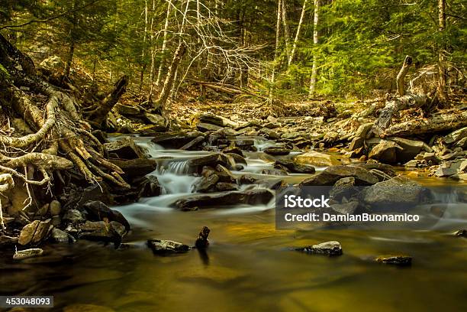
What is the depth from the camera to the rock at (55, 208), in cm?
562.1
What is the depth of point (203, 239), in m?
5.28
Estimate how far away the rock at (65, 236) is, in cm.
506.6
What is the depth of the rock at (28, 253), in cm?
450.8
